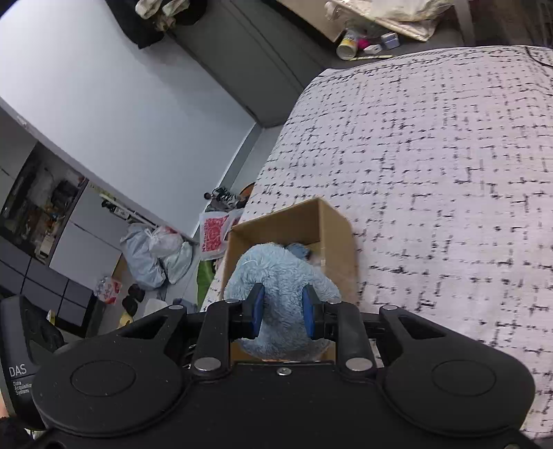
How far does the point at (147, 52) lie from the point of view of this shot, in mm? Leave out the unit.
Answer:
1059
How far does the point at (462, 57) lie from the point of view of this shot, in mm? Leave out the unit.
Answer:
343
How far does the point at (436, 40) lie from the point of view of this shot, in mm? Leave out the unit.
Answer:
473
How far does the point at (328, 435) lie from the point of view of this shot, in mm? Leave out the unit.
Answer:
35
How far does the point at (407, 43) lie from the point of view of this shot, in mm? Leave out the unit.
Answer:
532
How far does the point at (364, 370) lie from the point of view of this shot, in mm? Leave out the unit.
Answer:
53
